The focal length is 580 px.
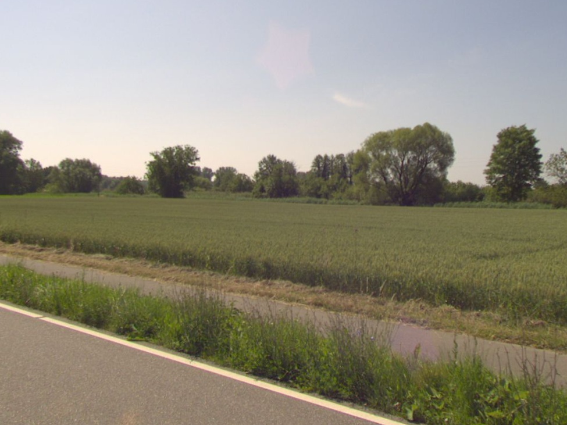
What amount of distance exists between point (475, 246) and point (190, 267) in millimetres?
8961

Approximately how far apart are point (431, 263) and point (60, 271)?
8444 millimetres

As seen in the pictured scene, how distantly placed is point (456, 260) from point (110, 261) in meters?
8.60

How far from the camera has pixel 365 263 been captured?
11160 mm

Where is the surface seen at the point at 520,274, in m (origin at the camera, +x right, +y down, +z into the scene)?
(3.98, 1.00, 9.89)

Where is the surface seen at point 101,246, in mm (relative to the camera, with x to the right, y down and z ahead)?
(-5054, 907, 16141)

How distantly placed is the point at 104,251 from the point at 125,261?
6.98 feet

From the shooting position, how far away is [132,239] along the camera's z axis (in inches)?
682

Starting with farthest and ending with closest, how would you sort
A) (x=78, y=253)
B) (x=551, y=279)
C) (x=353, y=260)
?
(x=78, y=253)
(x=353, y=260)
(x=551, y=279)

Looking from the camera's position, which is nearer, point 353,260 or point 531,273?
point 531,273

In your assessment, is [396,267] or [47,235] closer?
[396,267]

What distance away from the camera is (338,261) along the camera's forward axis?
11692 millimetres

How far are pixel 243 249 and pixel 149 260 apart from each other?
8.18 feet

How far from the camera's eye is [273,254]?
13.0 metres

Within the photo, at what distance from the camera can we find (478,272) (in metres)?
10.1

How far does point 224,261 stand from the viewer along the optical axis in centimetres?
1311

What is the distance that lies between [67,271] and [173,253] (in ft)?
8.11

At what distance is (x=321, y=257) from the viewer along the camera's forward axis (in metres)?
12.6

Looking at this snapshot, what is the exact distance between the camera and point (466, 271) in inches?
457

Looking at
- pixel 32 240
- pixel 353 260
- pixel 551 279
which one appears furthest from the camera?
pixel 32 240

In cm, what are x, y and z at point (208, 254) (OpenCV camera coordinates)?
(-177, 96, 1372)

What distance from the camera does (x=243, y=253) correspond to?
44.6ft

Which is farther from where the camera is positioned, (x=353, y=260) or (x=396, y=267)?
(x=353, y=260)
